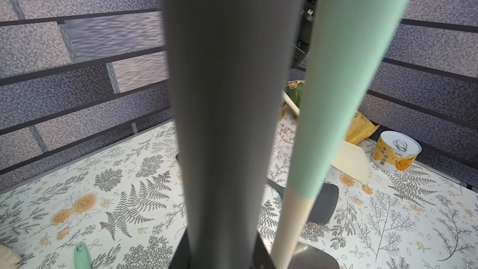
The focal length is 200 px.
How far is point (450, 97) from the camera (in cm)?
46.6
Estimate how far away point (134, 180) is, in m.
0.445
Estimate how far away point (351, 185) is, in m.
0.436
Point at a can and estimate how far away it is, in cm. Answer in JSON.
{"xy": [396, 151], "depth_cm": 44.6}
